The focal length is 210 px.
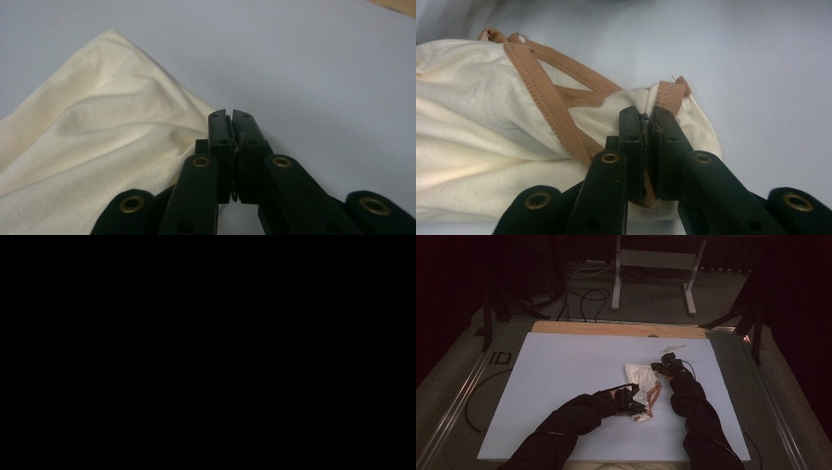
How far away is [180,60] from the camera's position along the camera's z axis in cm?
14.8

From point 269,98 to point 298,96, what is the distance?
1.8cm

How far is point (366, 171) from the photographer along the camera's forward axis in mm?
107

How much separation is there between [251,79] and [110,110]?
85 mm

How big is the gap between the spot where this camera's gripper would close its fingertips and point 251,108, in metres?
0.026

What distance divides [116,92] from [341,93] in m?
0.141

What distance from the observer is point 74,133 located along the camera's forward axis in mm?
99

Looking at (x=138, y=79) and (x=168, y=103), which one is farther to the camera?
(x=138, y=79)

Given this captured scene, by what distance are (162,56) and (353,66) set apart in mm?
129

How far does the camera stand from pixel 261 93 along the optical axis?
132mm

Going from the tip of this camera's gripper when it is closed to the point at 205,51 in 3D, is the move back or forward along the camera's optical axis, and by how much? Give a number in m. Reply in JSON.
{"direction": "forward", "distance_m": 0.038}

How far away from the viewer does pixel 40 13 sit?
18.2 cm

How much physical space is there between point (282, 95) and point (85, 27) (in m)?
0.160

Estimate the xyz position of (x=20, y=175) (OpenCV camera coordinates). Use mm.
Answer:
(-81, 25, 92)

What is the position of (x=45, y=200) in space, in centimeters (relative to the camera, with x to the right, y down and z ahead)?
(-6.4, 3.3, 8.3)

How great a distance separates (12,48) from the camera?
0.162m

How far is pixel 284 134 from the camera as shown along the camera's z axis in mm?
118

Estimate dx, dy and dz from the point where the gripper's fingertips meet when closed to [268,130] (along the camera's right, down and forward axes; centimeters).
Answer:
(2.5, 0.1, 0.7)

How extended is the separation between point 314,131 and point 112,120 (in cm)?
10.8

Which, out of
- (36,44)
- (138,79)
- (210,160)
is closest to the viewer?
(210,160)

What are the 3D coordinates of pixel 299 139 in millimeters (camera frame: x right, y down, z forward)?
(50, 12, 117)

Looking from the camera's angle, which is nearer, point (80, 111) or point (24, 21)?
point (80, 111)

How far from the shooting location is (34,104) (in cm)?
12.8

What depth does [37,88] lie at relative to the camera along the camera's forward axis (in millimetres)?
140

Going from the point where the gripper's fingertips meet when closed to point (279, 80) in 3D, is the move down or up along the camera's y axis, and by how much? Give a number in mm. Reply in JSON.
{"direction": "up", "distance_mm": 30}

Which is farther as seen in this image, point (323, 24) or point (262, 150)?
point (323, 24)

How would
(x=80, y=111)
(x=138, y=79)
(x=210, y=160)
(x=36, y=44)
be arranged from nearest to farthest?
(x=210, y=160)
(x=80, y=111)
(x=138, y=79)
(x=36, y=44)
